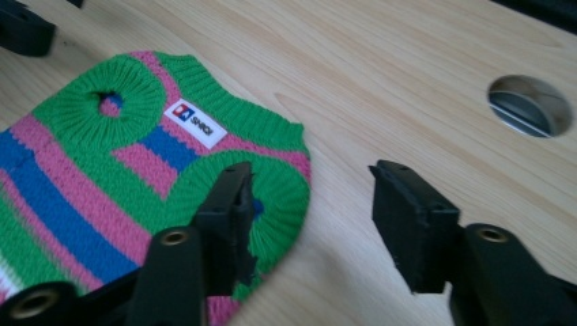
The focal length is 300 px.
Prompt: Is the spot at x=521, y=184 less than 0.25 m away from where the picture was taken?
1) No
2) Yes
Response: 2

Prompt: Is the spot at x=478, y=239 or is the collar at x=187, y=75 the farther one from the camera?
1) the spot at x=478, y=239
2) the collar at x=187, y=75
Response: 2

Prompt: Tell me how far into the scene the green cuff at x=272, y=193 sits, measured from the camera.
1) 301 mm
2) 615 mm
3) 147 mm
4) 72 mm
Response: 3

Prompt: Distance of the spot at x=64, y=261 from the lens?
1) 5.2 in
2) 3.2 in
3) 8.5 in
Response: 1

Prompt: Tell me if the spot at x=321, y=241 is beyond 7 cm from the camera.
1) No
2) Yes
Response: 2

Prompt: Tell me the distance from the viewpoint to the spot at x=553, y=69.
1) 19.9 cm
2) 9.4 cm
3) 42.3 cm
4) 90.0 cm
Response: 1

